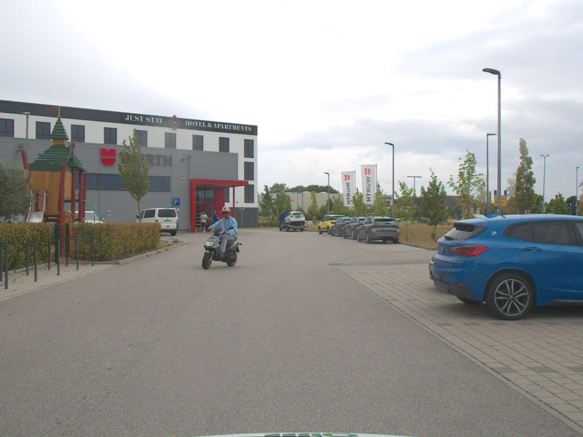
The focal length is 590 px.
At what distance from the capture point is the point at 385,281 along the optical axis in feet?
45.3

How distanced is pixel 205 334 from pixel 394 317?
10.2 ft

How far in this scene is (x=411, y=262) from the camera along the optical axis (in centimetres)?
1879

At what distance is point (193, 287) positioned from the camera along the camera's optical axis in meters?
12.1

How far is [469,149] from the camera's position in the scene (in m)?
35.9

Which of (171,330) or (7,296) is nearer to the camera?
(171,330)

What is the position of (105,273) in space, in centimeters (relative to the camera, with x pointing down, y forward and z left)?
(133, 1473, 467)

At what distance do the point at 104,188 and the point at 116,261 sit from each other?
3057 cm

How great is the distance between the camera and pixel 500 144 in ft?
64.5

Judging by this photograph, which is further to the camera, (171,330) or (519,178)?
(519,178)

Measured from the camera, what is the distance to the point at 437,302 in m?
10.5

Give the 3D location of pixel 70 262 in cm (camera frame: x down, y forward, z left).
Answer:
(122, 1721, 652)

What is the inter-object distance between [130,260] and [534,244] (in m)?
13.1

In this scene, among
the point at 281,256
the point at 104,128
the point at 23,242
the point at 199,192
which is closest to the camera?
the point at 23,242

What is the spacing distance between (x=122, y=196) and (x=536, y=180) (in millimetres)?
33020

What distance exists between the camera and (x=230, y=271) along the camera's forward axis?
1591 centimetres

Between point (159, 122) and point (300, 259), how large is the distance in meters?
62.9

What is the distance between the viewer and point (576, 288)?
8.96m

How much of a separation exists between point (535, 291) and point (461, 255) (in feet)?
3.82

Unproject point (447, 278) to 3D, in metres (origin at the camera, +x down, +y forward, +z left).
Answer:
(0.91, 9.49, -2.50)

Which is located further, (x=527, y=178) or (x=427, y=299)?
(x=527, y=178)

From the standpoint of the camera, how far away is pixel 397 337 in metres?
7.44

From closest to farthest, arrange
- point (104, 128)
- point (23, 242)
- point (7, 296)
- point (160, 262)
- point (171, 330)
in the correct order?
point (171, 330), point (7, 296), point (23, 242), point (160, 262), point (104, 128)
